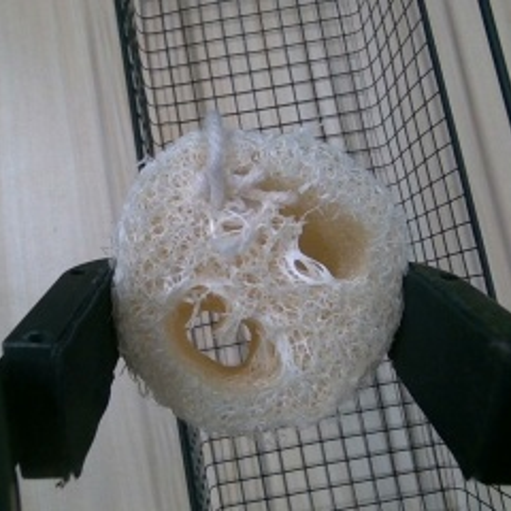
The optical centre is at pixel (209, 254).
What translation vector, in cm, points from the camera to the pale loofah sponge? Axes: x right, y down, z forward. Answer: (1.0, -0.2, 8.5)
